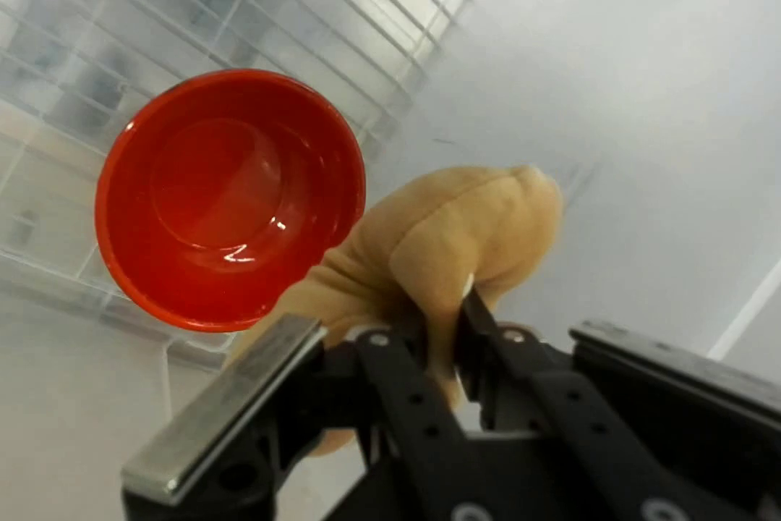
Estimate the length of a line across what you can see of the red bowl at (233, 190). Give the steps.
True size ≈ 15.7 cm
Opposite edges: (123, 289), (322, 97)
Apparent size = √((322 − 123)² + (289 − 97)²) = 277 px
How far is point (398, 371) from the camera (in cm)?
10.9
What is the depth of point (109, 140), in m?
0.315
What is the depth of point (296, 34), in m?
0.334
